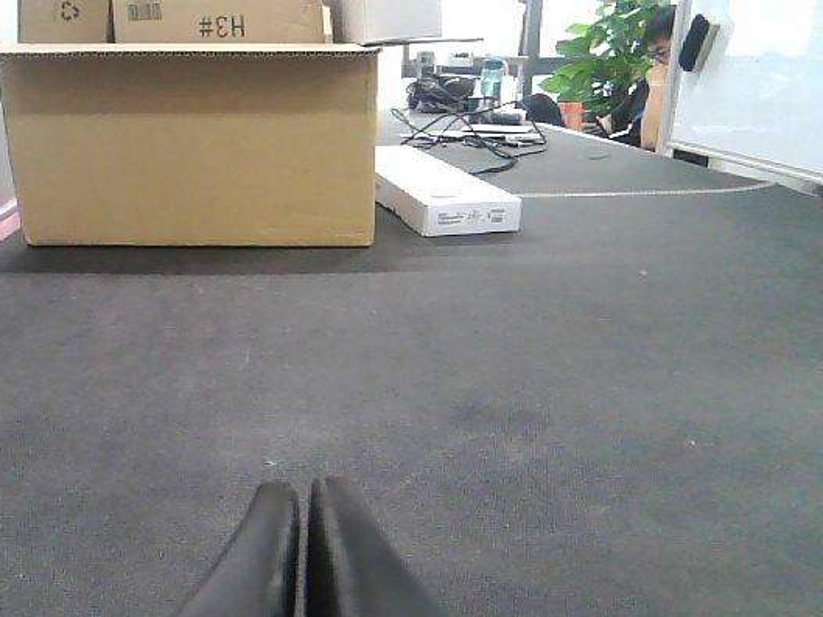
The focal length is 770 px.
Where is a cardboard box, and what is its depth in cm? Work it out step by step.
Location: (143, 143)
Endpoints: (8, 144), (374, 144)
Apparent size = 374 − 8 = 366 px
Real size ≈ 44.5 cm
Depth = focal length × real size ÷ apparent size = 770 × 44.5 ÷ 366 = 93.6 cm
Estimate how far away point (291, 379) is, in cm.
60.9
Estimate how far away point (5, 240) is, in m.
1.04
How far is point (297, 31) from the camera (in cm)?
92.6
